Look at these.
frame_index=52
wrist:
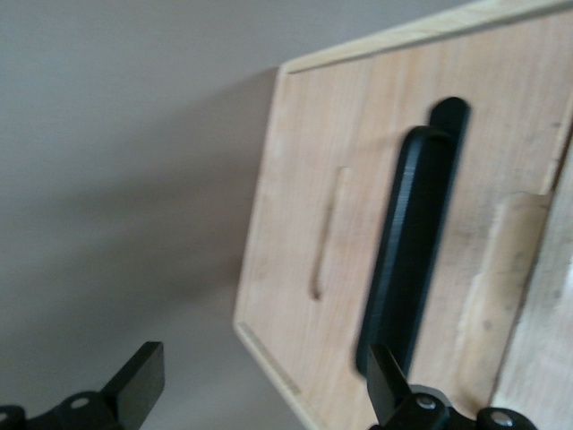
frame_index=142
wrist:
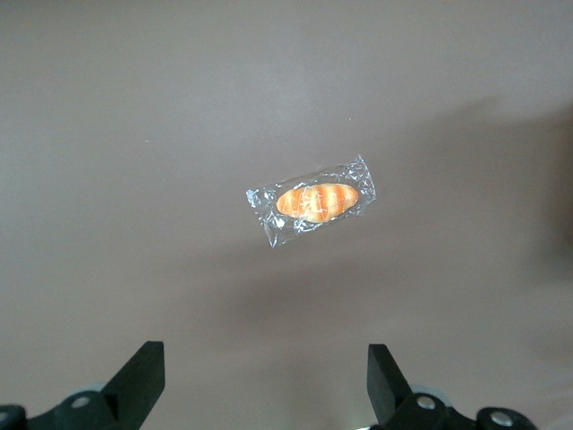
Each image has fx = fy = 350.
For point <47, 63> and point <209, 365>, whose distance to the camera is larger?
point <209, 365>
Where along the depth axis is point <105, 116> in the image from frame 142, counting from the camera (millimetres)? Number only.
554
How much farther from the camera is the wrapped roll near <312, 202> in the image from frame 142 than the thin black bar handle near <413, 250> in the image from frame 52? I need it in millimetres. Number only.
359
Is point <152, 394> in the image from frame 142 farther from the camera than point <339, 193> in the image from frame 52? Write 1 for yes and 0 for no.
0
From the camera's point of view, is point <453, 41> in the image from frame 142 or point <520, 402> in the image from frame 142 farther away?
point <520, 402> in the image from frame 142
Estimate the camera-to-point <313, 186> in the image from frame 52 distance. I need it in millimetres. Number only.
336
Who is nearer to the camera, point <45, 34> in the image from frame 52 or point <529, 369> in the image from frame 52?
point <529, 369> in the image from frame 52
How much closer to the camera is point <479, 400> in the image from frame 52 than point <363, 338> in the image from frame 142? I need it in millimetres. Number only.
449
